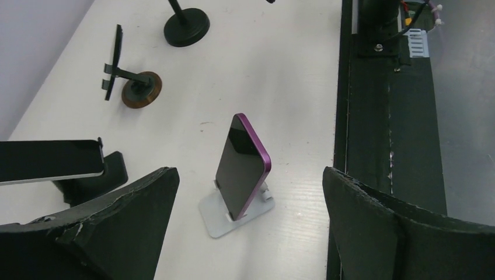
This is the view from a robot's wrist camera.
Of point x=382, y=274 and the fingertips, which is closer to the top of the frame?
the fingertips
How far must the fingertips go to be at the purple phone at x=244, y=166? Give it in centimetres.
11.7 cm
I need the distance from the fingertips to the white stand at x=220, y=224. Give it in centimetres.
26.3 cm
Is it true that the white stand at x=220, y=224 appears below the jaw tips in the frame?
yes
